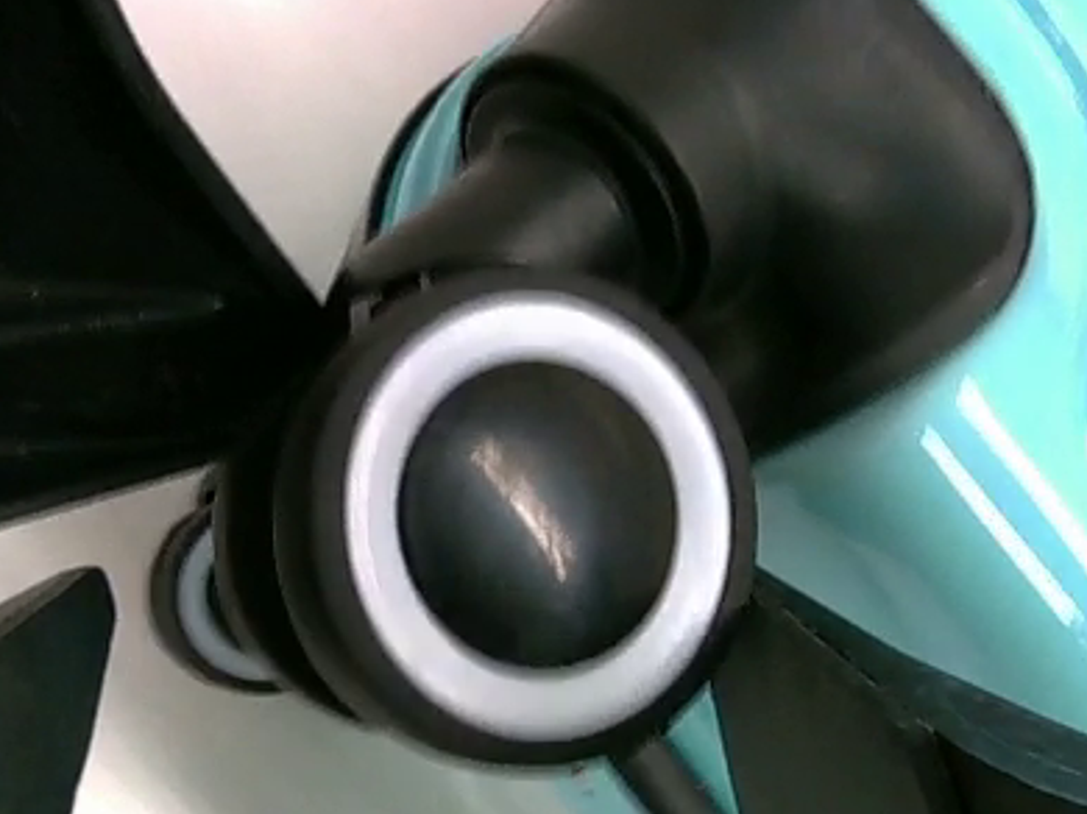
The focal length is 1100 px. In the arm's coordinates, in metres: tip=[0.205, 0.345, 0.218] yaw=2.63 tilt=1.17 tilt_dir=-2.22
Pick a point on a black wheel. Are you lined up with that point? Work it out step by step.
Black wheel: at (193, 631)
Going straight down, the gripper lands at: (408, 587)
Error right in the picture ≈ -0.014 m
Error up in the picture ≈ 0.013 m (as if seen from straight overhead; perspective puts the point's pixel below the landing spot)
Picture right, in the arm's axes = (cos(yaw), sin(yaw)) = (cos(2.63), sin(2.63)) = (-0.872, 0.490)
Picture up, in the arm's axes = (-sin(yaw), cos(yaw)) = (-0.490, -0.872)
Move = error right * picture right + error up * picture up = -0.014 * (-0.872, 0.490) + 0.013 * (-0.490, -0.872) = (0.006, -0.018) m
Goal = tip + move = (0.205, 0.345) + (0.006, -0.018) = (0.211, 0.327) m
Distance to move = sqrt(0.006^2 + (-0.018)^2) = 0.019 m
Lined up (within 0.02 m)? 0.019 < 0.02, so yes
